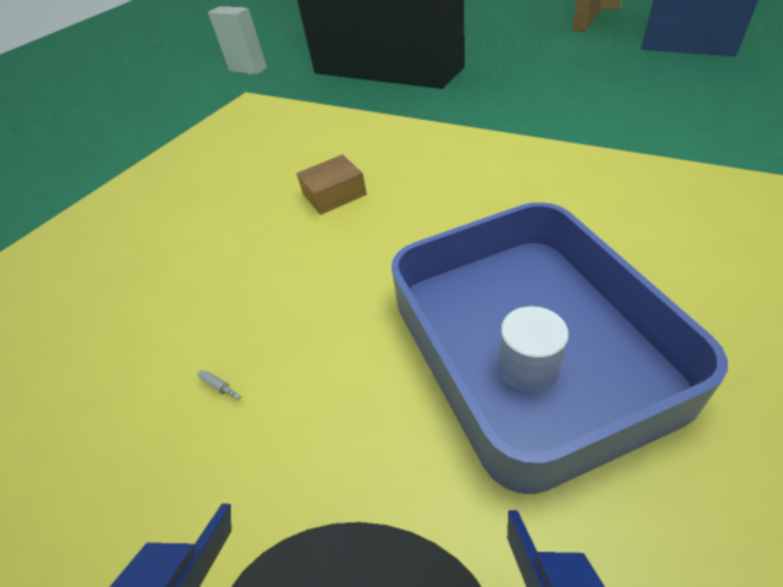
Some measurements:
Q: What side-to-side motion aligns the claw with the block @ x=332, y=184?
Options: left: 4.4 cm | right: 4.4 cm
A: left: 4.4 cm
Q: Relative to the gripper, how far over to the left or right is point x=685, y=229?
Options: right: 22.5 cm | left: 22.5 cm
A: right: 22.5 cm
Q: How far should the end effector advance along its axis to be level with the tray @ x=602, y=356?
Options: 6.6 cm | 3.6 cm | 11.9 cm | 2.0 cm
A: 11.9 cm
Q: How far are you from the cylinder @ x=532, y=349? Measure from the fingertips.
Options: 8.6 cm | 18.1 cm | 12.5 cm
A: 12.5 cm
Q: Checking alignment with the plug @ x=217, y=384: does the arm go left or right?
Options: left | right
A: left
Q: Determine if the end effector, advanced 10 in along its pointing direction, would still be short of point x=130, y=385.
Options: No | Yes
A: No
